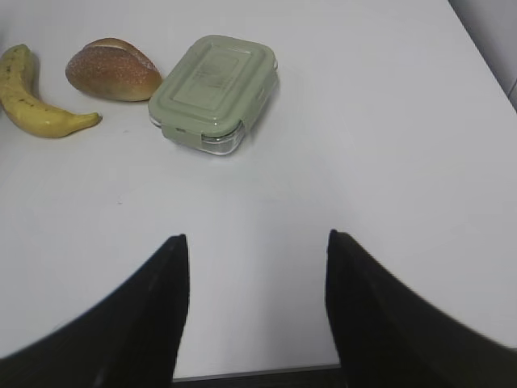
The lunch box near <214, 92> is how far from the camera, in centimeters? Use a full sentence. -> The camera is separated from the lunch box near <214, 92> by 40.8 cm.
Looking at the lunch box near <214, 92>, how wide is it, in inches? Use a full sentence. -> The lunch box near <214, 92> measures 4.3 in across.
